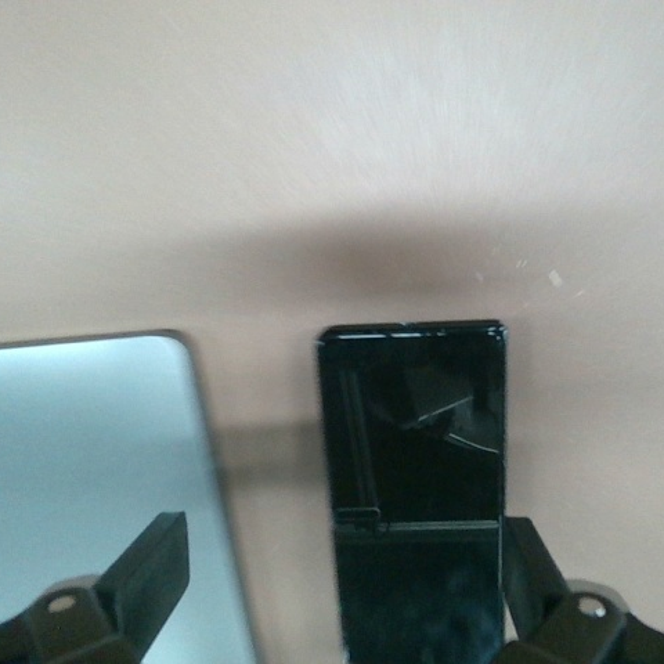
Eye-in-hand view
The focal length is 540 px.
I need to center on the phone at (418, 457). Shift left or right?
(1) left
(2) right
(2)
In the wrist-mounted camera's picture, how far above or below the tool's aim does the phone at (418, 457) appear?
Up 1.0cm.
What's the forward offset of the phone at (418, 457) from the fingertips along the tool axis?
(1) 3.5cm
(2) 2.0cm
(1)
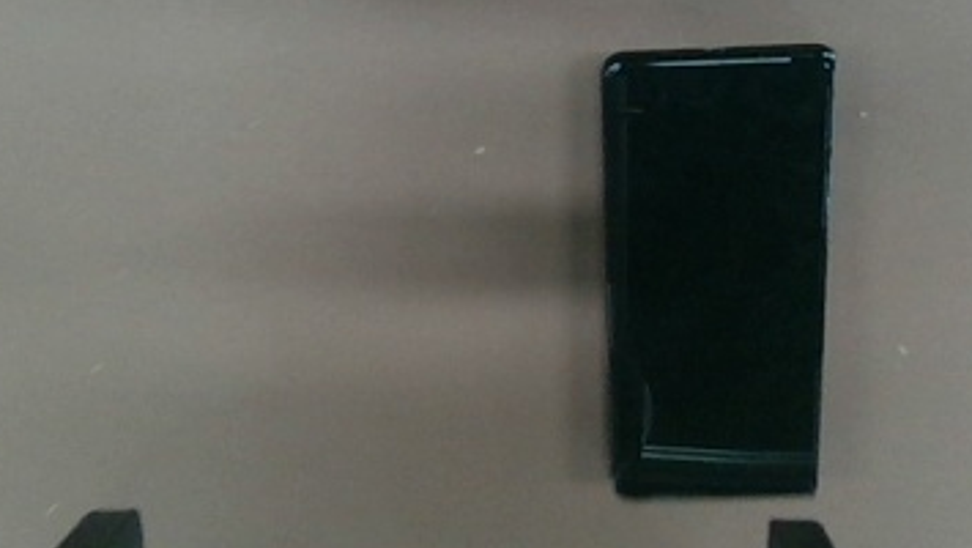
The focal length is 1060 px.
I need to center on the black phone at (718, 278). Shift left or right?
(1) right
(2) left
(1)
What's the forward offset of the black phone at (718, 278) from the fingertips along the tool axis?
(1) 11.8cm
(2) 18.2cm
(2)
